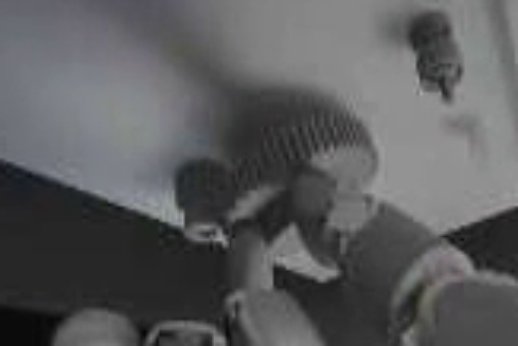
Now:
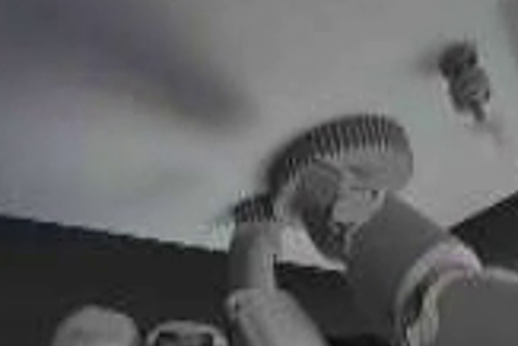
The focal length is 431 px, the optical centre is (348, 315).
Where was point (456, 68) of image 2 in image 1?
[426, 38]
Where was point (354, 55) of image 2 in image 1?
[314, 5]
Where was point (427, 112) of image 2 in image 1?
[396, 97]
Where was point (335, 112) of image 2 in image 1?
[292, 74]
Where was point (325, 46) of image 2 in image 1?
out of view
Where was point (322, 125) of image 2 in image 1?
[278, 88]
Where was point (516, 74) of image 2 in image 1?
[498, 66]
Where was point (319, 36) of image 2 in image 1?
out of view
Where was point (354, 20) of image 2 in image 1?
out of view
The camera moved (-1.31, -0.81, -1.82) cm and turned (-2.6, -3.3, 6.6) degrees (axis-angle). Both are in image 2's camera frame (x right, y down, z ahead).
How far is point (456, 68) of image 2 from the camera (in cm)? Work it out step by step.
Match in image 1: (426, 38)
Lens distortion: too large to triangulate
Estimated depth ≈ 12.9 cm
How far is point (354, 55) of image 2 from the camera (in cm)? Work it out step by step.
Match in image 1: (314, 5)
Lens distortion: too large to triangulate
Estimated depth ≈ 12.1 cm
